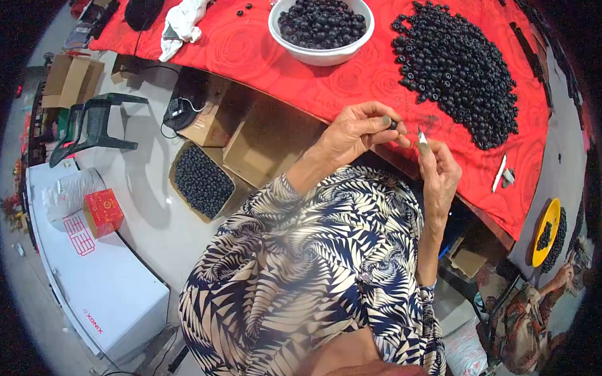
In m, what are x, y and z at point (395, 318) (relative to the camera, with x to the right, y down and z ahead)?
(0.110, 0.149, 0.170)

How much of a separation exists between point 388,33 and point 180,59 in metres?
0.452

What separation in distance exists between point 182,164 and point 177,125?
0.532 ft

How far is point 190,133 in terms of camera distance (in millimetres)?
647

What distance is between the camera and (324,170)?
29.8 centimetres

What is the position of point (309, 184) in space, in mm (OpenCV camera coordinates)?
(14, -5, 318)

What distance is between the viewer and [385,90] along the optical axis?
290 mm

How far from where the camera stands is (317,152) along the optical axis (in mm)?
284

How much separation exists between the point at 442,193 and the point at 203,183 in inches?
29.21

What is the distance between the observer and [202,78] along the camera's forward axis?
0.612m

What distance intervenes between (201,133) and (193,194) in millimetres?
252

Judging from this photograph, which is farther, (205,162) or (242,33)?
(205,162)

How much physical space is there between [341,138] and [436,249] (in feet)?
0.835

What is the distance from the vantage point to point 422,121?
0.935ft

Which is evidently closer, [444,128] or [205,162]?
[444,128]

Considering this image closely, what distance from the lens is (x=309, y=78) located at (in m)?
0.307

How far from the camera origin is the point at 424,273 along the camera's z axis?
297 mm

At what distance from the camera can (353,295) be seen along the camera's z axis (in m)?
0.181

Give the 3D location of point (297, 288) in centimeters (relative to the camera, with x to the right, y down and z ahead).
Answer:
(-0.4, 10.4, 18.5)

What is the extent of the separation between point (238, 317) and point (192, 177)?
682 mm
